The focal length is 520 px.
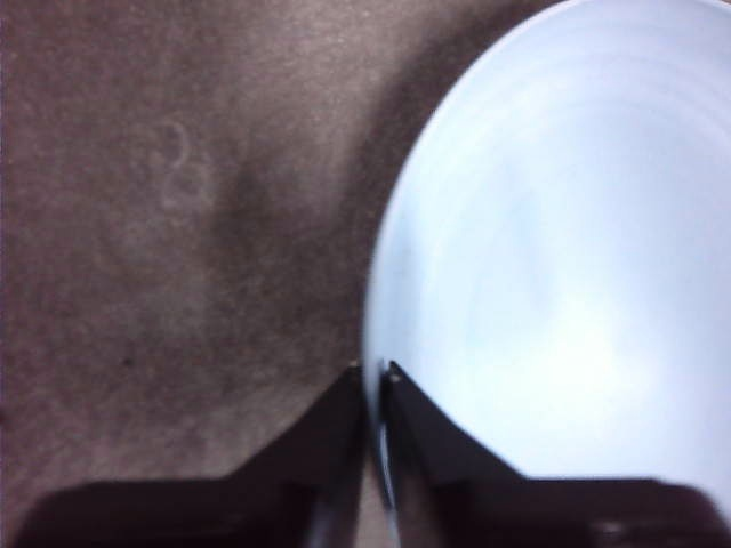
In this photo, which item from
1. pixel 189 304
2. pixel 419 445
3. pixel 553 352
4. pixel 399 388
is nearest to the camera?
pixel 419 445

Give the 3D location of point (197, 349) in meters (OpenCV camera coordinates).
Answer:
(-0.046, 0.019, 0.134)

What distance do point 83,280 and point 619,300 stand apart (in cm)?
15.3

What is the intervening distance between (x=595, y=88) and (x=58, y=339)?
0.537 feet

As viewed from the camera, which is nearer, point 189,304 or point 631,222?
point 189,304

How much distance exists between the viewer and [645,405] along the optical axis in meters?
0.166

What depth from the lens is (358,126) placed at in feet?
0.485

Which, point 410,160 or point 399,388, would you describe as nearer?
point 399,388

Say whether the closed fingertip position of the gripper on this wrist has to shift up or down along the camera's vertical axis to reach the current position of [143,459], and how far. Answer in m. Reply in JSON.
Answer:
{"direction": "down", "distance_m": 0.019}

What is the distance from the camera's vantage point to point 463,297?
149 millimetres

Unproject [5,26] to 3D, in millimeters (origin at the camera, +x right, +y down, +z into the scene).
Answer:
(-88, -59, 123)

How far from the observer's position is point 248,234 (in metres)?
0.138

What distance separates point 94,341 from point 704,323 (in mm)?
183

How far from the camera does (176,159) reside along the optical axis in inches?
5.26

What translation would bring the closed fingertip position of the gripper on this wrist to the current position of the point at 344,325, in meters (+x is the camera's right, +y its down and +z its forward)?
(-0.008, -0.013, 0.012)

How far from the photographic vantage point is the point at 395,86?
0.151m

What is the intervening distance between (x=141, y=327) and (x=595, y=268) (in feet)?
0.433

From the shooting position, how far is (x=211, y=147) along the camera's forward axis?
0.136 meters

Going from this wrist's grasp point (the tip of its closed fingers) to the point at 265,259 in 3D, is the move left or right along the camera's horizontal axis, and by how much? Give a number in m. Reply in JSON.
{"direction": "left", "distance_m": 0.029}

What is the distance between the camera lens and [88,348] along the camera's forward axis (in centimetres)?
12.7

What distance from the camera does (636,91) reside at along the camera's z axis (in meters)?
0.163

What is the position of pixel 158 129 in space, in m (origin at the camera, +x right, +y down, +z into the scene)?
(-0.055, -0.037, 0.133)

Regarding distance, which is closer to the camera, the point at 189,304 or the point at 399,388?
the point at 399,388

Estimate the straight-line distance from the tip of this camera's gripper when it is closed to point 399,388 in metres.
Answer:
0.021

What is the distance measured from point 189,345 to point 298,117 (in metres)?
0.068

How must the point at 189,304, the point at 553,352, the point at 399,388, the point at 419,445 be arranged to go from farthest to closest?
the point at 553,352, the point at 189,304, the point at 399,388, the point at 419,445
